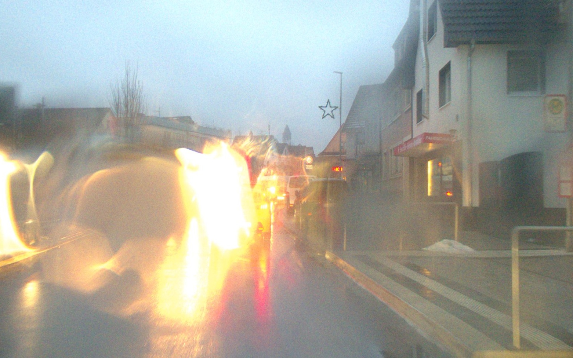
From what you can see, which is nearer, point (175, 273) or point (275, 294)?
point (275, 294)

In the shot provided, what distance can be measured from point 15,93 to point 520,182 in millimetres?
14783

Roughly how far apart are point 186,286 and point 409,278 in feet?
11.1

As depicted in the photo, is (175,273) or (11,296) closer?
(11,296)

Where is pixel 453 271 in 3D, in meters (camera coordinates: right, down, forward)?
(2.68, 1.43, 9.63)

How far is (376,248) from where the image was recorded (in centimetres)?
1448

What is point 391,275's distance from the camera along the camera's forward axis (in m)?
9.13

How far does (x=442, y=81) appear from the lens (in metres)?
21.4

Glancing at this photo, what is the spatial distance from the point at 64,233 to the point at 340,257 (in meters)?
10.3

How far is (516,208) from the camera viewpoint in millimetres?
17481

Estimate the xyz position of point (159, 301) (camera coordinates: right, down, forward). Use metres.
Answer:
(-1.66, 1.53, 7.73)

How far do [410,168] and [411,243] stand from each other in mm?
15071

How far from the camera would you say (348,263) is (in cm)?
1110

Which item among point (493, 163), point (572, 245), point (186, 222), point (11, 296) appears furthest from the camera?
point (186, 222)

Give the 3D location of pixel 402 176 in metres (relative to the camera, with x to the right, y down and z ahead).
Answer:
(5.96, -0.10, 30.72)

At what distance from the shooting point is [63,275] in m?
10.1

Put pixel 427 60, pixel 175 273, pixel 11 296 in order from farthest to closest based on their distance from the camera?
pixel 427 60 → pixel 175 273 → pixel 11 296

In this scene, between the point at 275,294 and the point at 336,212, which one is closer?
the point at 275,294

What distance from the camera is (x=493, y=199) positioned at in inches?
703

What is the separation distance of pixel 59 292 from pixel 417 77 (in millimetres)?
20448

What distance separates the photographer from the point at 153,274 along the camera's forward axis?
32.7 ft

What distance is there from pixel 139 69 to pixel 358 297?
1102 inches

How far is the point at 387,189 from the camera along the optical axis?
121 ft
